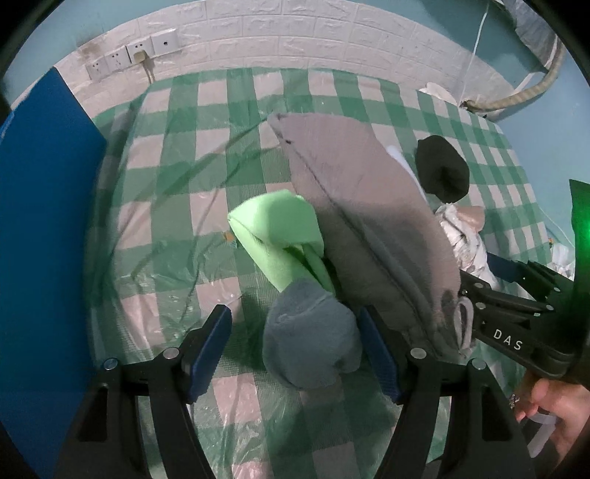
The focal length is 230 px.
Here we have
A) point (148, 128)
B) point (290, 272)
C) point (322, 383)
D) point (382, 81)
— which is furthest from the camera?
point (382, 81)

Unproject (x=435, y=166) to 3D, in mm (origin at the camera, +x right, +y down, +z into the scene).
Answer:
(131, -75, 169)

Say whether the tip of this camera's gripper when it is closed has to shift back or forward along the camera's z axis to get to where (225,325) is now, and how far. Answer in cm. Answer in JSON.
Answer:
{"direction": "back", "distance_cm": 2.8}

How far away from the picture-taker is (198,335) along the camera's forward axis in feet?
0.27

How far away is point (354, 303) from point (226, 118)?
7.19 inches

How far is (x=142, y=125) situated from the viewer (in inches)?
5.86

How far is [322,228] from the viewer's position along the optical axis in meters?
0.12

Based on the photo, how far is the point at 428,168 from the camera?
0.583ft

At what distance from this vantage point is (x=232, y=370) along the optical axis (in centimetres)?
12.3

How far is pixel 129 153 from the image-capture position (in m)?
0.14

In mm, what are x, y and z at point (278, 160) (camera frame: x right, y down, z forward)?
(-12, -71, 173)

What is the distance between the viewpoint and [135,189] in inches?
5.28

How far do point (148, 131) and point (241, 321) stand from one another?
178mm

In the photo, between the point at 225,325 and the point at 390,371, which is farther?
the point at 225,325

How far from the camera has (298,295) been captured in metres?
0.10

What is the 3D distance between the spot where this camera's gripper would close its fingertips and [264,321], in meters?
0.02

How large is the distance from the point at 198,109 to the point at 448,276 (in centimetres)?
24.2

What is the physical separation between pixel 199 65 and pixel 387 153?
67.1 centimetres

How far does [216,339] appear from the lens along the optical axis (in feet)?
0.29

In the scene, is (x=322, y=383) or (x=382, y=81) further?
(x=382, y=81)

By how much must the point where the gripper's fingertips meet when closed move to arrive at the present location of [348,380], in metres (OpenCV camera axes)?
(0.038, 0.055, 0.001)

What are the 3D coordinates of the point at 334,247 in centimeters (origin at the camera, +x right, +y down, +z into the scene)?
(2.3, 0.0, 12.5)

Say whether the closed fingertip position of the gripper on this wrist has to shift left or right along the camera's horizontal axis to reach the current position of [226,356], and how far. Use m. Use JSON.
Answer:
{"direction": "left", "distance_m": 0.042}

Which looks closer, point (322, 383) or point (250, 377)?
point (322, 383)

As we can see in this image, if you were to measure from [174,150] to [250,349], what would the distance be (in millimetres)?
161

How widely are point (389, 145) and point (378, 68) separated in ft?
2.01

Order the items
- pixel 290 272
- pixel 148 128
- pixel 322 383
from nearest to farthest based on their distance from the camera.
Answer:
pixel 322 383 < pixel 290 272 < pixel 148 128
